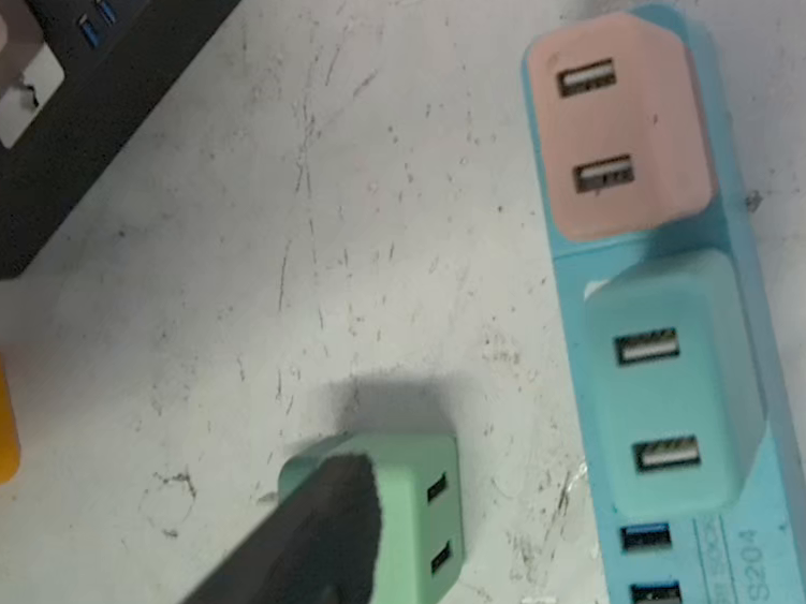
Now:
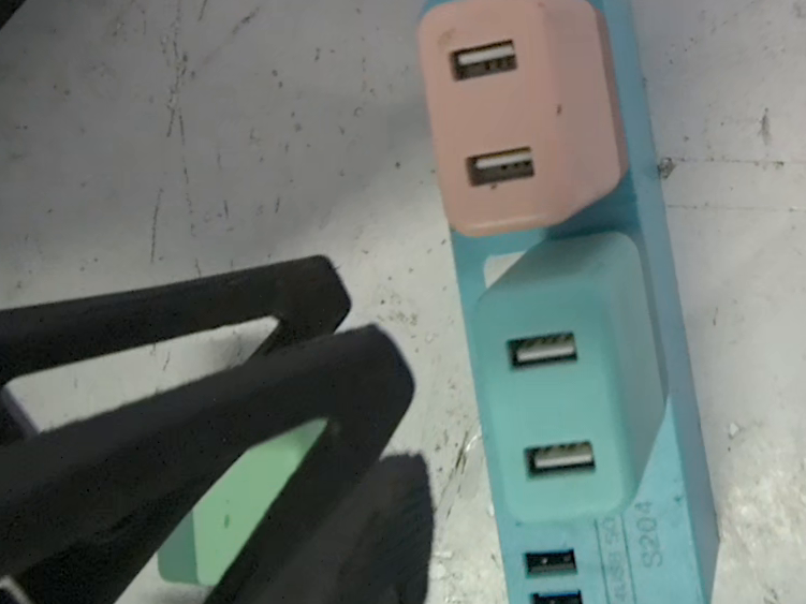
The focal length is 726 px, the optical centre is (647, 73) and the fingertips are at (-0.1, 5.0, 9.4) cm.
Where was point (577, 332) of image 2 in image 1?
[679, 328]
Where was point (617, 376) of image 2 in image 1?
[718, 375]
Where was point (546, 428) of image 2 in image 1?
[653, 424]
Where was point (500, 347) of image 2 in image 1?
[606, 345]
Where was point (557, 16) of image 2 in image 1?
[651, 37]
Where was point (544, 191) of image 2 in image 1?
[644, 196]
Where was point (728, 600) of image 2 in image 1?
out of view
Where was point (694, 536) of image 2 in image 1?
[801, 570]
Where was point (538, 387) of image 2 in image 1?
[643, 384]
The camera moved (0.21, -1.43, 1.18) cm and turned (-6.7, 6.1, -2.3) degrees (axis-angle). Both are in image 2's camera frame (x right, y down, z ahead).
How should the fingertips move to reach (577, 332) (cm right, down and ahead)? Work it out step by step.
Same point in image 1: (679, 328)
Lens distortion: small
With the camera's turn undone = (679, 328) rotated by (6.7, -6.1, 2.3) degrees = (594, 236)
Shift in y = 236 - 332 = -96 px
Pixels from centre = 236 - 73 = 163 px
Depth = (focal length * move down - pixels from centre * move ahead) / shift = (726 * (-1.43) - 163 * 1.18) / (-96) = (-1038.18 - 192.34) / (-96) = -1230.52 / (-96) = 12.8 cm
Right of the camera: about -1.2 cm
Down from the camera: about 4.3 cm
From the fingertips = (right, down, depth) - fingertips = (-1.2, 4.3, 12.8) - (-0.1, 5.0, 9.4) = (-1.1, -0.7, 3.4) cm
Between the fingers? no
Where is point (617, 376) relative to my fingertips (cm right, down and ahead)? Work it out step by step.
Same point in image 1: (718, 375)
Lens distortion: small
With the camera's turn undone = (718, 375) rotated by (6.7, -6.1, 2.3) degrees = (629, 280)
Shift in y = 280 - 376 = -96 px
Pixels from centre = 280 - 73 = 207 px
Depth = (focal length * move down - pixels from centre * move ahead) / shift = (726 * (-1.43) - 207 * 1.18) / (-96) = (-1038.18 - 244.26) / (-96) = -1282.44 / (-96) = 13.4 cm
Right of the camera: about -0.6 cm
Down from the camera: about 5.2 cm
From the fingertips = (right, down, depth) - fingertips = (-0.6, 5.2, 13.4) - (-0.1, 5.0, 9.4) = (-0.5, 0.2, 4.0) cm
Between the fingers? no
